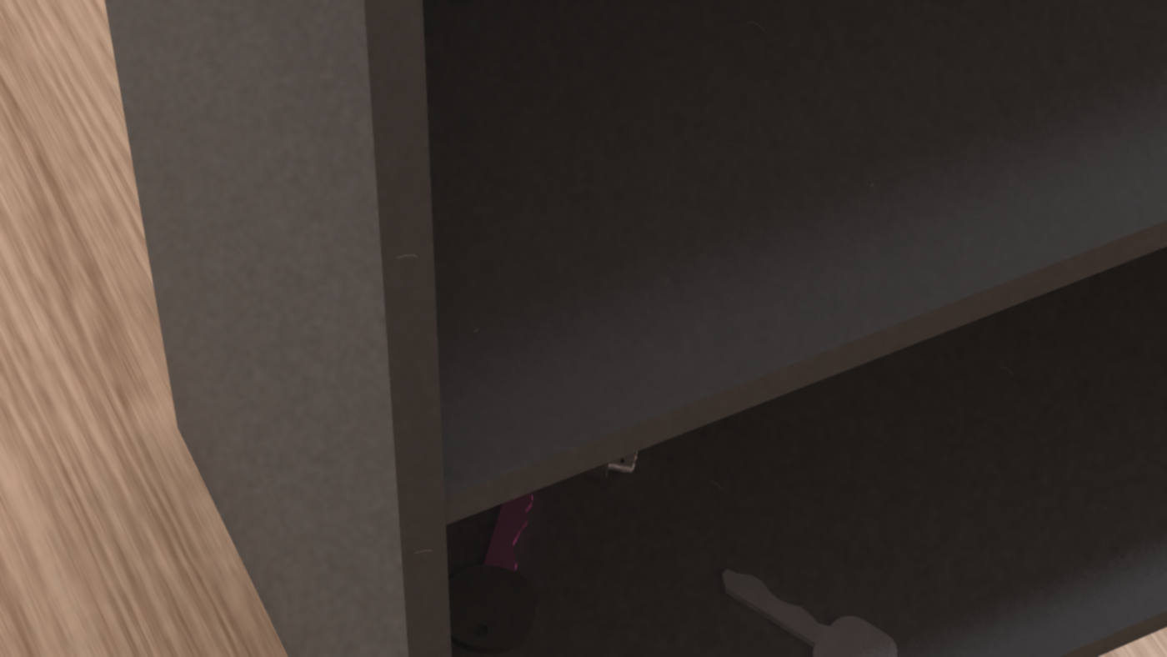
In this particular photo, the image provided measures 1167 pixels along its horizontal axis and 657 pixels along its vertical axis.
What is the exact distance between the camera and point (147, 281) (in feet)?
2.694

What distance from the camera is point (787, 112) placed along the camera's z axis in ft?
2.004

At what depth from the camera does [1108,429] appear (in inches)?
30.76

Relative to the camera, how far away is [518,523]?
2.481 ft

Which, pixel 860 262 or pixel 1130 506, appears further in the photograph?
pixel 1130 506

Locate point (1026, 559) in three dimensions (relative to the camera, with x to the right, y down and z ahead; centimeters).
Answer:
(11.9, 6.2, 75.5)

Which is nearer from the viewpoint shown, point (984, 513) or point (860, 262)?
point (860, 262)

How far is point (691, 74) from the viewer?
0.617 meters

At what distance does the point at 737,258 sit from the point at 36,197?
1.055ft

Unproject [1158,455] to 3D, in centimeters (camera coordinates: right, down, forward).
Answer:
(15.8, 3.5, 77.6)

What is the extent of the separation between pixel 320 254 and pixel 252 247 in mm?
65

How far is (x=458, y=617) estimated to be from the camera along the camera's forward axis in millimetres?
737

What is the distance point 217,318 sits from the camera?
2.173 ft

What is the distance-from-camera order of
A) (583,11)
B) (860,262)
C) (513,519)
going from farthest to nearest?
(513,519)
(583,11)
(860,262)

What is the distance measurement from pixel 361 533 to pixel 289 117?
110mm

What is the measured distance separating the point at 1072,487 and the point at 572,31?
0.226 metres

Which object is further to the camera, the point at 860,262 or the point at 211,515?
the point at 211,515

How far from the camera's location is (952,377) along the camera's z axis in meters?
0.792

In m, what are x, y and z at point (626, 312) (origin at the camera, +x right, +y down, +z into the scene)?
(0.009, -0.003, 0.576)

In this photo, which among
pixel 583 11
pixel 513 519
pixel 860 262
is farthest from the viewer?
pixel 513 519

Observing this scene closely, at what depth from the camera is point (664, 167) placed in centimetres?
60.1

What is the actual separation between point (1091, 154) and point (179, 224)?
8.42 inches
